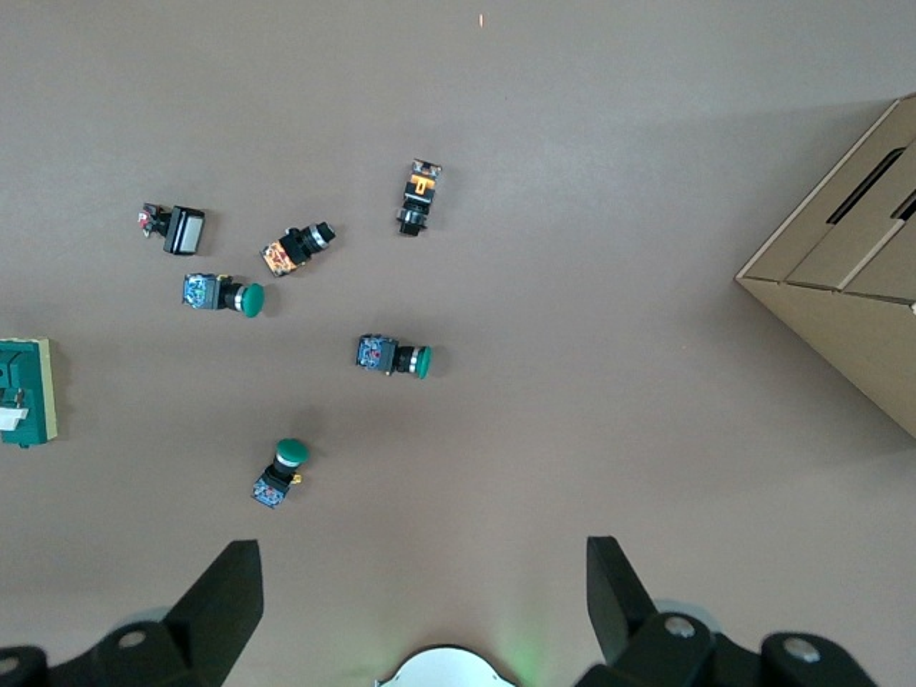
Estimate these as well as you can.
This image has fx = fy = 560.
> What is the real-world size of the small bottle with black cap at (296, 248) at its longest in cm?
I'd put the small bottle with black cap at (296, 248) at 7.8 centimeters.
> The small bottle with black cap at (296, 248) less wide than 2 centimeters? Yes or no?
No
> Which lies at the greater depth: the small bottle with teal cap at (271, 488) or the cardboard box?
I think the small bottle with teal cap.
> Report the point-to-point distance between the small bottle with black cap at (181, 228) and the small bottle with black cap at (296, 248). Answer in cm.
I get 12.2 centimeters.
